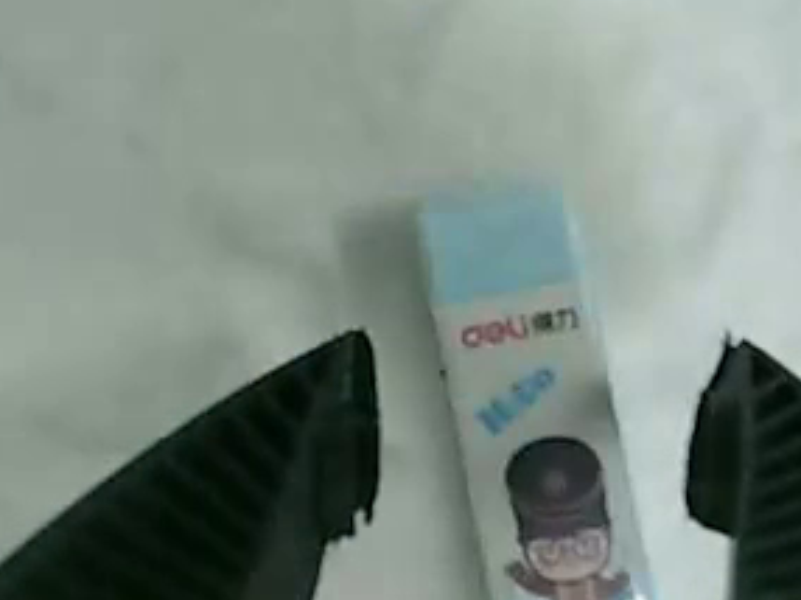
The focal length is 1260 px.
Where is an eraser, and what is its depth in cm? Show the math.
Position in the image: (569, 576)
Endpoints: (472, 500), (623, 468)
Size in pixels = sqrt((623 - 472)**2 + (500 - 468)**2) = 154 px
Actual size ~ 1.6 cm
Depth = focal length * actual size / size in pixels = 1260 * 1.6 / 154 = 13.1 cm
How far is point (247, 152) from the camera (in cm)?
14.3
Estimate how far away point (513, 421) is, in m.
0.134
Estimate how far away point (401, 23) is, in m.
0.142
